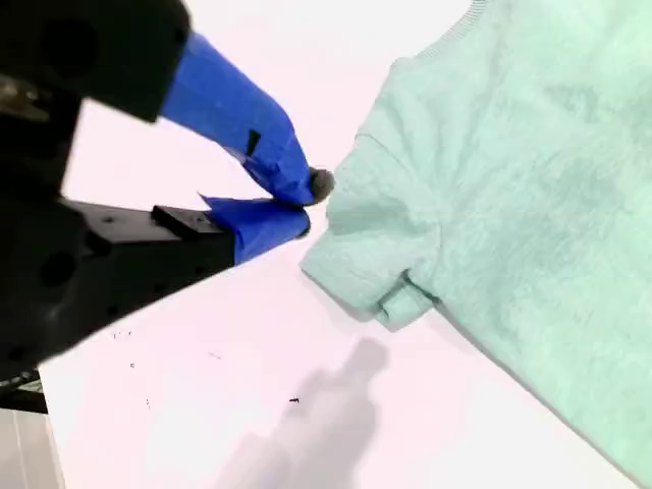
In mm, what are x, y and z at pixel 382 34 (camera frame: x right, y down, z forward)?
(29, -116, 215)

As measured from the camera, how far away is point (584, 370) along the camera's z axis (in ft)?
0.383

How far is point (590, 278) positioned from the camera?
0.122 m

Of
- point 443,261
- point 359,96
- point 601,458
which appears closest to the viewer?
point 601,458

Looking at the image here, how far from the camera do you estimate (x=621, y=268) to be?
4.68 inches

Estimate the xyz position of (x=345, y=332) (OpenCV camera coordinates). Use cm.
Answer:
(0.7, 3.5, 17.0)

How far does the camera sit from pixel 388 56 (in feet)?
0.681

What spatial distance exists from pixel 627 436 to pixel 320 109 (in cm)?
19.5

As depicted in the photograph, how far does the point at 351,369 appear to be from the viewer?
163 mm

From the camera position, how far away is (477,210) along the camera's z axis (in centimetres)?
14.8

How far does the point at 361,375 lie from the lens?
0.160 metres

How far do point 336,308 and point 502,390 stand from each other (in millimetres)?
75

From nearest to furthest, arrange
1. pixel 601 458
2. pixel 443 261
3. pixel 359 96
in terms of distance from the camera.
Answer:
pixel 601 458, pixel 443 261, pixel 359 96

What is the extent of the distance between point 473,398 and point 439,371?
1.5 cm

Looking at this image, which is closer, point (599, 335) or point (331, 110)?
point (599, 335)

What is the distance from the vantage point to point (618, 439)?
0.354 ft

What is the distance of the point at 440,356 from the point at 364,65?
0.158 m

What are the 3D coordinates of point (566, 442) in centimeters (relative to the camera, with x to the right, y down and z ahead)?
(6.8, 5.5, 11.4)

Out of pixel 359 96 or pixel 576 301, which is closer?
pixel 576 301

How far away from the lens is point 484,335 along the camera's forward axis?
0.443 ft
